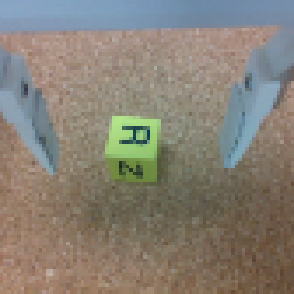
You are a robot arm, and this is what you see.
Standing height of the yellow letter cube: 3.5 centimetres
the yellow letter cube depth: 24.8 centimetres
